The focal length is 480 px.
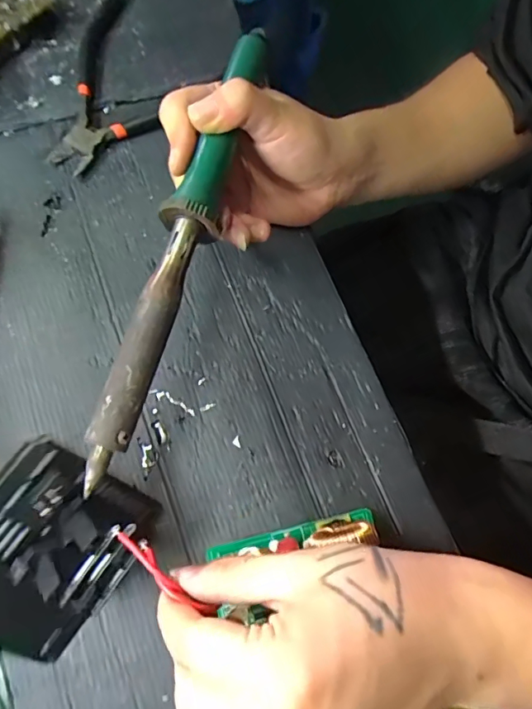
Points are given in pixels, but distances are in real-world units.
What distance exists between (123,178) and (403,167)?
0.204 meters

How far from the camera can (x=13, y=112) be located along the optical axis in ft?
1.190

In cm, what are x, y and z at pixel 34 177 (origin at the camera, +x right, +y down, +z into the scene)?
(-16.6, -12.7, 34.2)

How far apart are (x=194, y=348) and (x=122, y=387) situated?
9.8cm

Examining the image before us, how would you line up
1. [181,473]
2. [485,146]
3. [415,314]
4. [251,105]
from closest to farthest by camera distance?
[251,105]
[181,473]
[485,146]
[415,314]

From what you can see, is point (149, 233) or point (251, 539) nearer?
point (251, 539)

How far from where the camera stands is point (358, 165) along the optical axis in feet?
1.020

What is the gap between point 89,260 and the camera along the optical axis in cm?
32.7

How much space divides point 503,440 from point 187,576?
25.3cm

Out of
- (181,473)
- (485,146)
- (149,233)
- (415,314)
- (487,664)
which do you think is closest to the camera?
(487,664)

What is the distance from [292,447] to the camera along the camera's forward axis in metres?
0.295

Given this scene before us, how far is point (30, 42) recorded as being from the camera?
14.66 inches

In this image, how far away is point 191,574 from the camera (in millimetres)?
218

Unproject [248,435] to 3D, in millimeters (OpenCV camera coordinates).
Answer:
(-11, 50, 295)

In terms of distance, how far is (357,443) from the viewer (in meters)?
0.295

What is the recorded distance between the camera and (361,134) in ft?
1.015

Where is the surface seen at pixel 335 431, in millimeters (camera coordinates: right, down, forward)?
(43, 48, 297)

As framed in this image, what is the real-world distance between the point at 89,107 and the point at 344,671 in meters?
0.387

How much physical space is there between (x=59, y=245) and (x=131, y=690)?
0.905 ft

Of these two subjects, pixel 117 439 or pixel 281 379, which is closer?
pixel 117 439

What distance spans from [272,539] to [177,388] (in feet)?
0.355

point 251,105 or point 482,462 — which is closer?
point 251,105

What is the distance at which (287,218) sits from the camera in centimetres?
32.5
